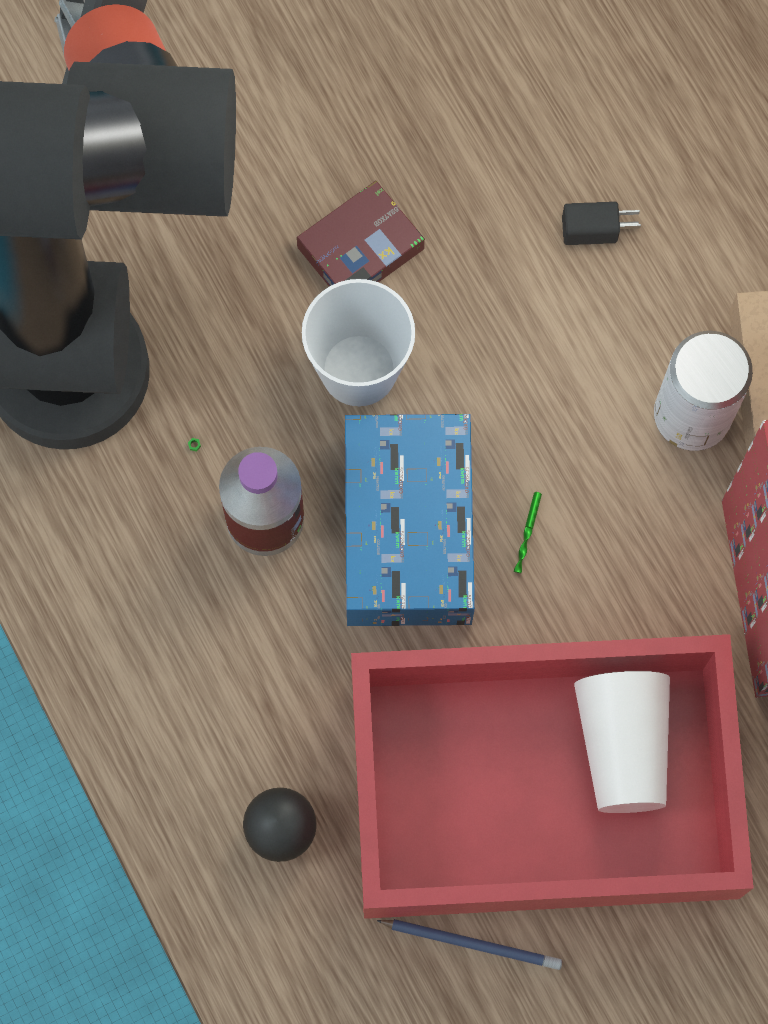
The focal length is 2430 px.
dist the ball at column 279, row 824 to the can at column 702, row 390?
About 1.6 ft.

The charger at column 594, row 223: less than 5 ft from camera? Yes or no?
No.

Need depth of the ball at column 279, row 824 from the camera.
About 6.2 ft.

I'm wondering how far the point at column 714, row 968 is from the point at column 24, row 354.
About 2.4 ft.

the depth at the point at column 714, row 968?
About 6.3 ft.

What is the depth value of the cup at column 626, row 738?
About 6.2 ft.

